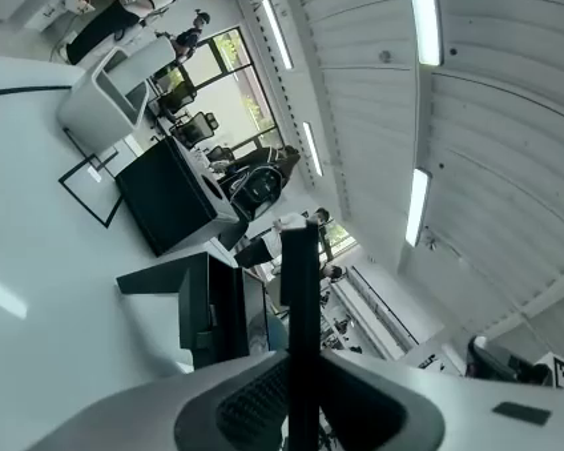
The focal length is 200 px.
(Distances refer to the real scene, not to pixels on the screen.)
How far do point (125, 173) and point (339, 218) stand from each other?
519.4 cm

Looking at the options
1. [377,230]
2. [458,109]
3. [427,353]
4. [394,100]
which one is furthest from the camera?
[377,230]

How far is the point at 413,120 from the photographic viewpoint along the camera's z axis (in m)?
2.000

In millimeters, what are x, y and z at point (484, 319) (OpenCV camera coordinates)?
(3058, 1357, 1935)

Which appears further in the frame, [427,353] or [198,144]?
[198,144]

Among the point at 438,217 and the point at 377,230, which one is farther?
the point at 377,230

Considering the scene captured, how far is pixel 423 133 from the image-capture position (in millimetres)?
1820

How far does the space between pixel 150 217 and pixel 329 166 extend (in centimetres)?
462.9

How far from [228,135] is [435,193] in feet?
16.790

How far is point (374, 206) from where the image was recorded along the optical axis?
151.54 inches

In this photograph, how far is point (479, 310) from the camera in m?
2.020

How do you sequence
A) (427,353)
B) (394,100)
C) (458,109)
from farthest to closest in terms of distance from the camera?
(427,353)
(394,100)
(458,109)

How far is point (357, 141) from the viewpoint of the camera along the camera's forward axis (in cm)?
330.7

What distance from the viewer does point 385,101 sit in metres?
2.237

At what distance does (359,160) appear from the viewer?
11.567ft

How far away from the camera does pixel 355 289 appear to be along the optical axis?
3.868 metres

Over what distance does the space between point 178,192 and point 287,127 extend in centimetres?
567.7

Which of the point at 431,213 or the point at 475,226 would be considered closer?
the point at 475,226

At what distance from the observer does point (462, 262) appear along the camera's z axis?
2.153 metres

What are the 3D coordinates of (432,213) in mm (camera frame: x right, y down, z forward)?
(2114, -221, 2387)

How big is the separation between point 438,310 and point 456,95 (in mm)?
3595

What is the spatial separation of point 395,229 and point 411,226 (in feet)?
3.796

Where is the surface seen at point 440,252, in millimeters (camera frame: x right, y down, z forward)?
(2442, 358, 2522)
